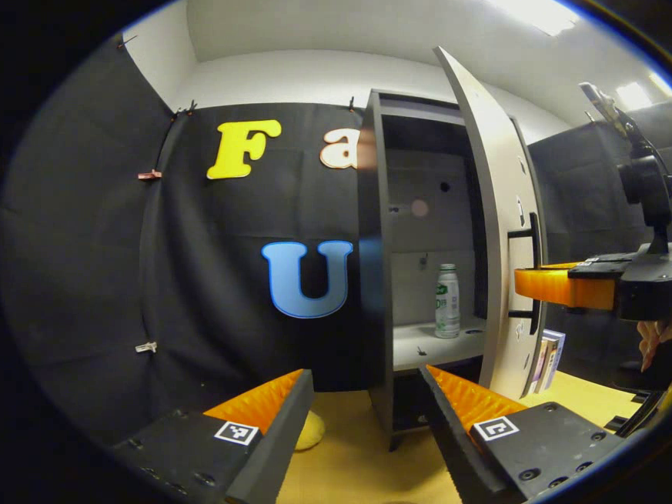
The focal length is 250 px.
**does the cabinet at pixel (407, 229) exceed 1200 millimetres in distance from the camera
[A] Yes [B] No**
[B]

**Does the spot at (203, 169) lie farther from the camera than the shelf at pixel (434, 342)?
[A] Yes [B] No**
[A]

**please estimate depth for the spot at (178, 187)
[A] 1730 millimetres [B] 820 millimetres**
[B]

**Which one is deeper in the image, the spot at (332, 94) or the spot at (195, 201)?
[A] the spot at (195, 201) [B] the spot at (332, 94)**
[B]

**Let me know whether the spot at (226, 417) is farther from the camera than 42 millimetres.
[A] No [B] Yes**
[B]

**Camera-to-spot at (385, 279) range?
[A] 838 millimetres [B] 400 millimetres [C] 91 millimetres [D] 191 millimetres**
[B]

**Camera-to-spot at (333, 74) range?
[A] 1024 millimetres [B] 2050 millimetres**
[A]

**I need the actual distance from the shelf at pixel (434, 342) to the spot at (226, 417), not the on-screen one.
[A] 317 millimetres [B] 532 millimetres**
[B]

